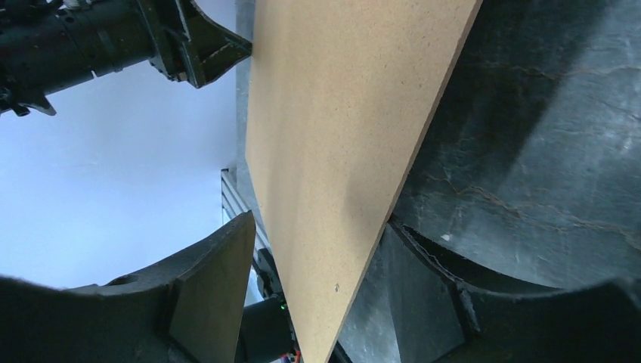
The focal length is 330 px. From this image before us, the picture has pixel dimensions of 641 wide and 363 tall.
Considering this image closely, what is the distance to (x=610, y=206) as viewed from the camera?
0.109m

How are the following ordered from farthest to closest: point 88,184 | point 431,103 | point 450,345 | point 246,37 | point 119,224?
point 119,224, point 88,184, point 246,37, point 431,103, point 450,345

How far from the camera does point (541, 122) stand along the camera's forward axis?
0.123m

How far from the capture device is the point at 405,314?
0.102 metres

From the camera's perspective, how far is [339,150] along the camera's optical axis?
0.155m

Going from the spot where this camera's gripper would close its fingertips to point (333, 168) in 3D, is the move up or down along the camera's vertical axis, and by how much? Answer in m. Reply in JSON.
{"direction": "up", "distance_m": 0.024}

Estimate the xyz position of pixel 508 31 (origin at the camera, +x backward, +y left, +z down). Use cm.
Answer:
(-12.9, -7.5, -6.0)

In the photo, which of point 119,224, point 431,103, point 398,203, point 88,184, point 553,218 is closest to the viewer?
point 431,103

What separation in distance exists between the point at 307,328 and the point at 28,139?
1.518 ft

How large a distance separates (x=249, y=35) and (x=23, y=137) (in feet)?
1.097

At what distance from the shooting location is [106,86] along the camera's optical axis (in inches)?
17.76

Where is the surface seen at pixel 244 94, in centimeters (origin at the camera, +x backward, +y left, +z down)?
(-42.4, 9.7, -11.5)

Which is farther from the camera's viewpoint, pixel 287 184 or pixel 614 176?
pixel 287 184

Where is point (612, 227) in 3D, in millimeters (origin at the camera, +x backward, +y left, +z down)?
(-109, -99, 15)

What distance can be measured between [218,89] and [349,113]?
1.427 ft

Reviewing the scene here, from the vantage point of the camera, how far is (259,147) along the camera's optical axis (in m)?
0.322

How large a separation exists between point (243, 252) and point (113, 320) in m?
0.076

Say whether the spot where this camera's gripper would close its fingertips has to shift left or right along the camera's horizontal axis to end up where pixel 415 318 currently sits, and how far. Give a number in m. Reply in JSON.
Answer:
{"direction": "right", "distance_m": 0.029}

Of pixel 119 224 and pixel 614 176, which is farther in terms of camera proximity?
pixel 119 224

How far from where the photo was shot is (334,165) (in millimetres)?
162

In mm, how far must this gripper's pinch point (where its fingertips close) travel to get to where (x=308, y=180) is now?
51

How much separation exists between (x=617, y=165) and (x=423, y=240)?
0.222 feet

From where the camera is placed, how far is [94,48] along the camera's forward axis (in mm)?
271

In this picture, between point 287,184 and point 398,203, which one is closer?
point 398,203

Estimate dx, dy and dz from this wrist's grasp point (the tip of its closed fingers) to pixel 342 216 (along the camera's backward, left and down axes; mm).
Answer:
(-6, -13, -1)

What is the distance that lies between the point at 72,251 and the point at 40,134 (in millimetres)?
198

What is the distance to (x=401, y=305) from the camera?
0.107 meters
